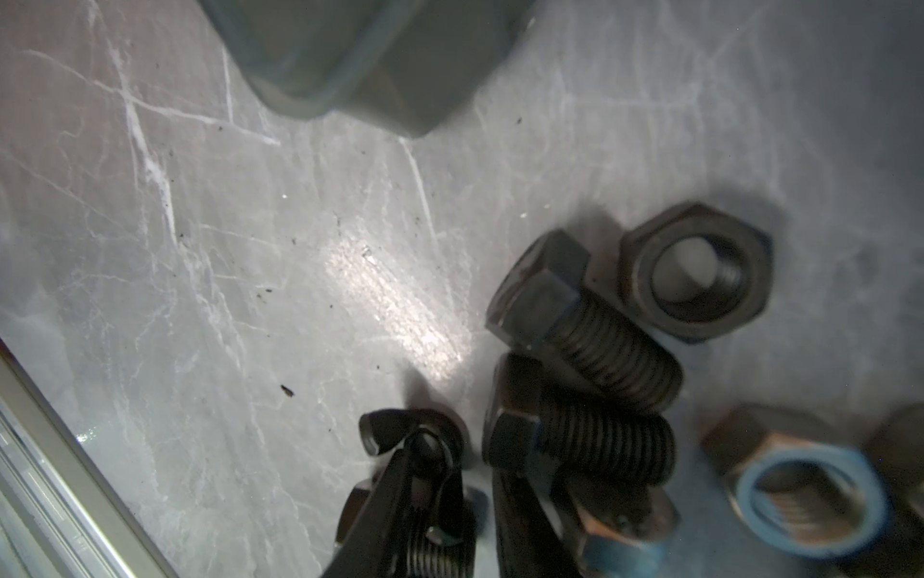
If a wipe transition reveals the image starting from the right edge, is the gripper revealed after or before the black nut near column 729, row 302? After
Which way should the camera turn, right or left, for the black nut near column 729, row 302 to leave the frame before whatever is at the centre of the current view does? Left
After turning the picture upside down, would the black nut near column 729, row 302 end up nearer the bottom edge than the silver nut near column 621, row 522? Yes
